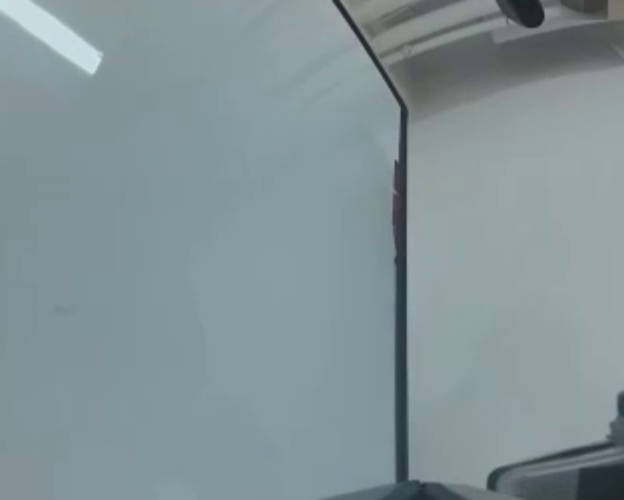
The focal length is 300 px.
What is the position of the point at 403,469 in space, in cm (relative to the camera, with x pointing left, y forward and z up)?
(-7.6, 22.8, -20.8)

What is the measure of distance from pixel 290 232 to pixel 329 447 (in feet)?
0.52

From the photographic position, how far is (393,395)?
0.26 metres

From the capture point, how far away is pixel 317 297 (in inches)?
9.04

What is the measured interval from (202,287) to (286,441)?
0.333 ft

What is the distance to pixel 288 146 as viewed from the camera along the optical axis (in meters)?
0.25

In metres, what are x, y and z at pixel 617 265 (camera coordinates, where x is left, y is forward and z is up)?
(-0.808, 0.552, 0.013)

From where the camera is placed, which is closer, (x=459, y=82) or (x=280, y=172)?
(x=280, y=172)

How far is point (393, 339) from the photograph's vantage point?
293 millimetres

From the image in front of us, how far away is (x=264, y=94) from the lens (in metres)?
0.25

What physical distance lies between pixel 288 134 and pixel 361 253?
124mm

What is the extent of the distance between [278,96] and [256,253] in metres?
0.14

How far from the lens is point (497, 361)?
2.165 ft

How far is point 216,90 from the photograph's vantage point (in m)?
0.21

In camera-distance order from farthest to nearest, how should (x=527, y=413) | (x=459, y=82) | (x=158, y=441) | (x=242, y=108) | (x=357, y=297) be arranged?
(x=459, y=82)
(x=527, y=413)
(x=357, y=297)
(x=242, y=108)
(x=158, y=441)

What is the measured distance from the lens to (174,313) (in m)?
0.15

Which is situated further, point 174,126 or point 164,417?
point 174,126

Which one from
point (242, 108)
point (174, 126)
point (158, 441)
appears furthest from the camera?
point (242, 108)

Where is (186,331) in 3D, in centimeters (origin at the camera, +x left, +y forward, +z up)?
(6.4, 15.1, -3.7)

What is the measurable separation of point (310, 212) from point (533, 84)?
1.60m

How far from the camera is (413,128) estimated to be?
5.093ft

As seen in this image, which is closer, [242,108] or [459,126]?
[242,108]

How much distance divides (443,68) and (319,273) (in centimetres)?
207.0
